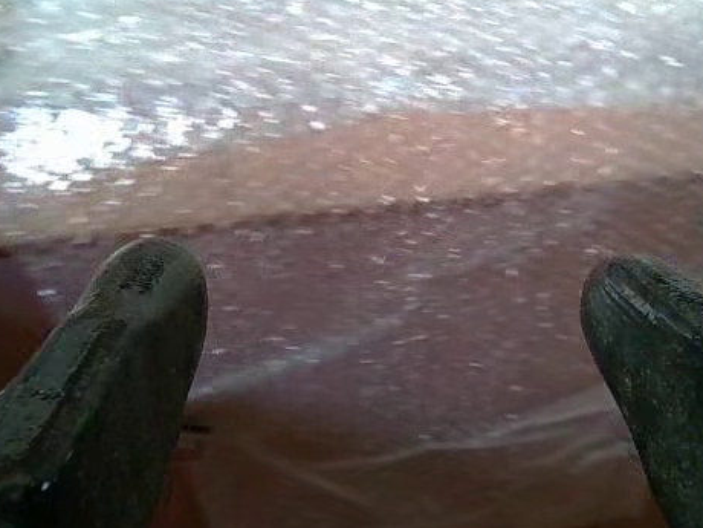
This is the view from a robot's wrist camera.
How much further from the camera does the point at (196, 242) appear to be than the point at (694, 436)? Use inches.
10.1 inches

Check: the point at (670, 291) nearer than 7 inches to camera? Answer yes or no.
Yes

Is it the point at (176, 357) or the point at (219, 83) that's closer to the camera?
The point at (176, 357)

Checking: how far is the point at (318, 156) from my camera right now? Use inches.
11.4 inches

Less than 27 inches from the camera: is that where the point at (278, 31) is? Answer yes or no.
Yes

Judging from the image, how far is the point at (318, 156) from the point at (196, 242)? Use inches.
3.4 inches

